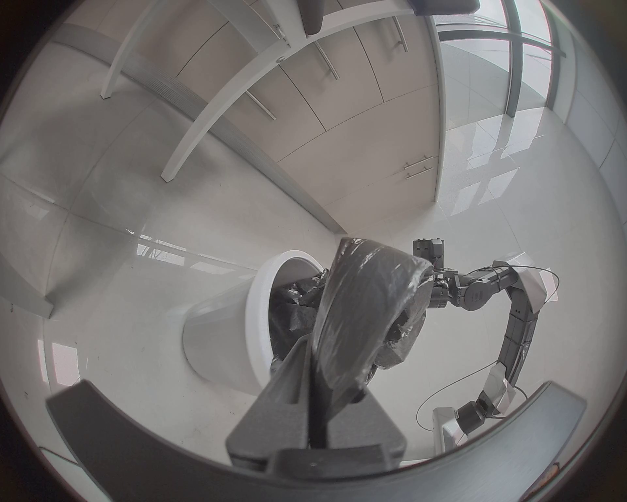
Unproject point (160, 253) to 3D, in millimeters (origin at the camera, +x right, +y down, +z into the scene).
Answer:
(-312, 4, 270)

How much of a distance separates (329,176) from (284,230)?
313mm

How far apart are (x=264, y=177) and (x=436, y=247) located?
0.723m

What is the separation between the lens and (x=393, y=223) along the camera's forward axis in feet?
3.583

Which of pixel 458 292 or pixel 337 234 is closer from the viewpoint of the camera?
pixel 458 292

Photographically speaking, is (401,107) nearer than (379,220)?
Yes

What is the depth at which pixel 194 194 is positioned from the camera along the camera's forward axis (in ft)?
1.240

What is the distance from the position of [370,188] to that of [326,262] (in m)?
0.498

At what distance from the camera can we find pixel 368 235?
117.0 cm

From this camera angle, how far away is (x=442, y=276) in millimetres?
255

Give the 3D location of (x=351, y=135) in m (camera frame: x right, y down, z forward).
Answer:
(0.139, -0.426, 0.540)

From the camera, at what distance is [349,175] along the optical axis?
728 millimetres

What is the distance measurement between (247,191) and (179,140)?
0.291 m

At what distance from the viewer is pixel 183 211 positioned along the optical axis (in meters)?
0.340

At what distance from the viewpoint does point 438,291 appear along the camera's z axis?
24.8cm

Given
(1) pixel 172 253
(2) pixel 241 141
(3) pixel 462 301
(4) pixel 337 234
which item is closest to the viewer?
(3) pixel 462 301

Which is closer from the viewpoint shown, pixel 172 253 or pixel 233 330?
pixel 233 330

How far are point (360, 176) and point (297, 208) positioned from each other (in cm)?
37.2

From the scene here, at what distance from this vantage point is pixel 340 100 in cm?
41.5

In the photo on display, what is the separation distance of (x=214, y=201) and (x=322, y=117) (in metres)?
0.434

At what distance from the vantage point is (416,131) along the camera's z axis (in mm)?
525

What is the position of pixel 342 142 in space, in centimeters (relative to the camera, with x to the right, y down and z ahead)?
(10.6, -41.0, 56.3)

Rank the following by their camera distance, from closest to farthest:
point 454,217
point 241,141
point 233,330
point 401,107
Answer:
point 233,330 < point 401,107 < point 241,141 < point 454,217
